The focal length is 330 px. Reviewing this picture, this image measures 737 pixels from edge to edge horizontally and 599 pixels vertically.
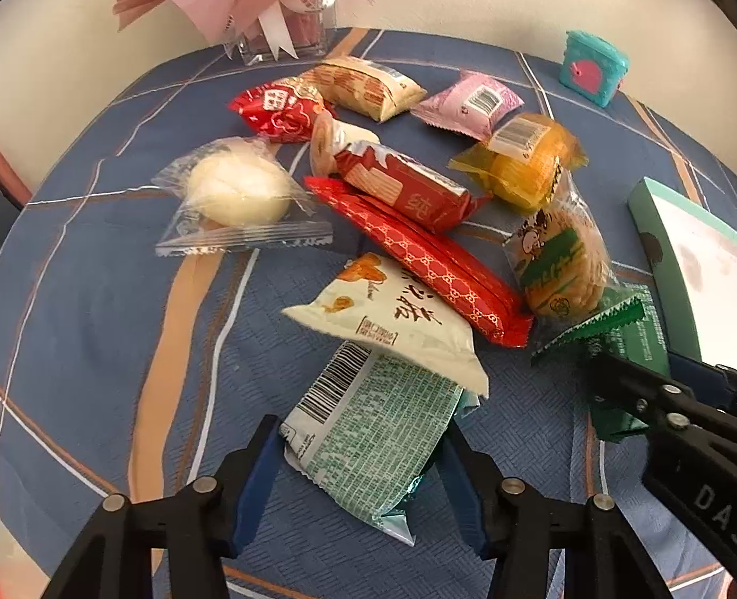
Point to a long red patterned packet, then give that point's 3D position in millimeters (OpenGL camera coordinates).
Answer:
[433, 265], at (26, 14, -125)

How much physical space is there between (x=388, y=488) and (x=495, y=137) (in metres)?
0.178

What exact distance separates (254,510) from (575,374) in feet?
0.511

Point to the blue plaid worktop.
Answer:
[84, 334]

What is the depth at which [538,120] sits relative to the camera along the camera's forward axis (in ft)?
0.558

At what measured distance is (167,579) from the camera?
0.093m

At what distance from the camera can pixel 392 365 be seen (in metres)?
0.115

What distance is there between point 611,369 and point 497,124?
21.2 cm

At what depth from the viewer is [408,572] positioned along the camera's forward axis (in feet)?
0.332

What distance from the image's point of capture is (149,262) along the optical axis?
17.7 centimetres

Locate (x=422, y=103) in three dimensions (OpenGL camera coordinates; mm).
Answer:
(41, 147, -210)

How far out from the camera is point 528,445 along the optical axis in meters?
0.126

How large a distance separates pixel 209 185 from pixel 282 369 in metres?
0.098

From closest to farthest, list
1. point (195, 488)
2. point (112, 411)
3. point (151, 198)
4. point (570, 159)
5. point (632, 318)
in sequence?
point (195, 488) → point (632, 318) → point (112, 411) → point (570, 159) → point (151, 198)

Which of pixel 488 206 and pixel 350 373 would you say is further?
pixel 488 206

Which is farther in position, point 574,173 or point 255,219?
point 574,173

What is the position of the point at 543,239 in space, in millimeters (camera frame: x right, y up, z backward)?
(77, 28, -127)

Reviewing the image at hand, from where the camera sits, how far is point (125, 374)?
0.472 feet

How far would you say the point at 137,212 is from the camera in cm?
20.1

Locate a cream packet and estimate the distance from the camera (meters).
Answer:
(391, 328), 0.104 meters
